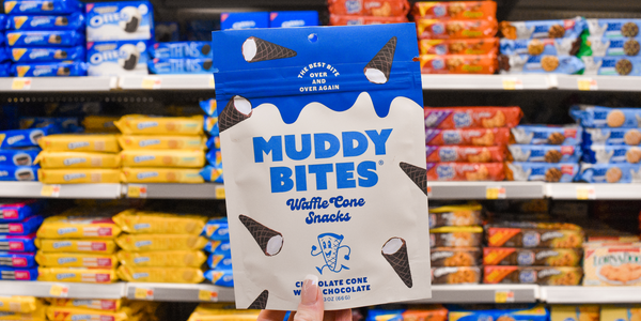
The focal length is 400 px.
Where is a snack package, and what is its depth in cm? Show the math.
Position in the image: (531, 257)
Opposite edges: (483, 256), (580, 257)
Apparent size = √((580 - 483)² + (257 - 256)²) = 97 px
True size ≈ 17.0 cm
Depth = focal length · true size / apparent size = 400 · 17.0 / 97 = 70.1 cm
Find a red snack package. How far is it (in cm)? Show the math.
Position in the image: (471, 117)
Opposite edges: (425, 118), (522, 115)
Apparent size = √((522 - 425)² + (118 - 115)²) = 97 px
True size ≈ 16.7 cm
Depth = focal length · true size / apparent size = 400 · 16.7 / 97 = 68.9 cm
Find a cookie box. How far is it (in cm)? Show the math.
Position in the image: (533, 275)
Opposite edges: (483, 274), (581, 275)
Apparent size = √((581 - 483)² + (275 - 274)²) = 98 px
True size ≈ 17.2 cm
Depth = focal length · true size / apparent size = 400 · 17.2 / 98 = 70.2 cm
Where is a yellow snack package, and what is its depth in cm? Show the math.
Position in the image: (159, 223)
Opposite edges: (113, 220), (204, 225)
Apparent size = √((204 - 113)² + (225 - 220)²) = 91 px
True size ≈ 16.2 cm
Depth = focal length · true size / apparent size = 400 · 16.2 / 91 = 71.2 cm
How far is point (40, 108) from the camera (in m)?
0.837
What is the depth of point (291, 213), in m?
0.371
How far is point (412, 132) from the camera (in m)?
0.375
